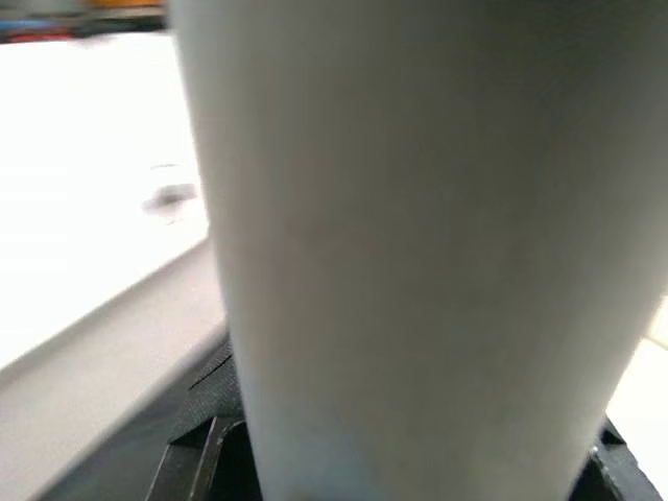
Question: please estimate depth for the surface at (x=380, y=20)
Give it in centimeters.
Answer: 3.8

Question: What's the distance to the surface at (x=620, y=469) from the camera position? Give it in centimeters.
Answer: 6.3

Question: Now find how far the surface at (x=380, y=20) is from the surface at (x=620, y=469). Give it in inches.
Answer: 2.8

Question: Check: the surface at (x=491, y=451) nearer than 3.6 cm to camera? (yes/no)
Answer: no

